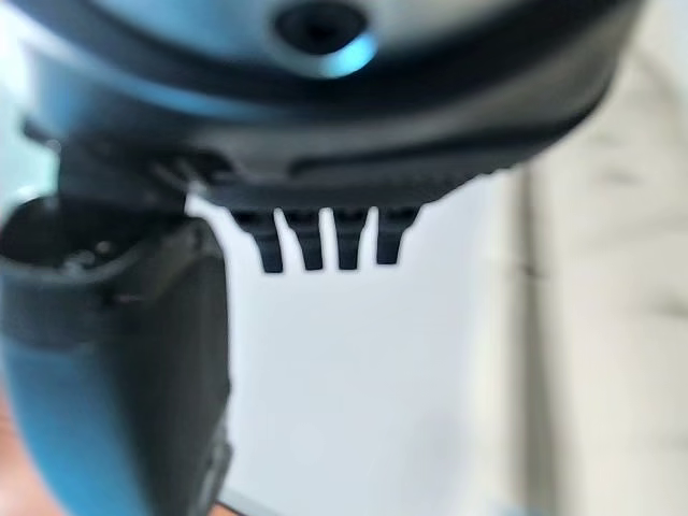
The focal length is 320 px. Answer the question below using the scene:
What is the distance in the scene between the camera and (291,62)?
0.149 feet

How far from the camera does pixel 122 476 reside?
71 millimetres

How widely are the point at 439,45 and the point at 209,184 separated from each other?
47 millimetres

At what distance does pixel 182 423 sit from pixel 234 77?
0.248 feet

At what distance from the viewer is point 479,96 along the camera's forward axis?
0.164ft

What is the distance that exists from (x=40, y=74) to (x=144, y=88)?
1.5 cm

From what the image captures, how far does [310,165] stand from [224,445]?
8.9 cm

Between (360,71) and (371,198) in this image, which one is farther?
(371,198)

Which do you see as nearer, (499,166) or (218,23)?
(218,23)

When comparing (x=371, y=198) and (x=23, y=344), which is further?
(x=371, y=198)

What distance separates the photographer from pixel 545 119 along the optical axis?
56 millimetres

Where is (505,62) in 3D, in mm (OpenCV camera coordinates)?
(23, -30, 47)

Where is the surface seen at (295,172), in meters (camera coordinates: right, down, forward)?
(-0.009, -0.018, 0.060)

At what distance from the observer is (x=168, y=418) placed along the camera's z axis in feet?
0.244

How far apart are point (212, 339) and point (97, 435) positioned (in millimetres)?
29

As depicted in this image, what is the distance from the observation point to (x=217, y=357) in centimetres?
8.7

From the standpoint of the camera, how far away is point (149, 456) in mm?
73

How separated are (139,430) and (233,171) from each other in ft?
0.190

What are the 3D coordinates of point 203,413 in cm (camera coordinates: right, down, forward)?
(-3.6, 3.7, 8.4)

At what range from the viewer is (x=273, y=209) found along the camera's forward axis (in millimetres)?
81

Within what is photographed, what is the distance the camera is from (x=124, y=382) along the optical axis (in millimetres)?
63
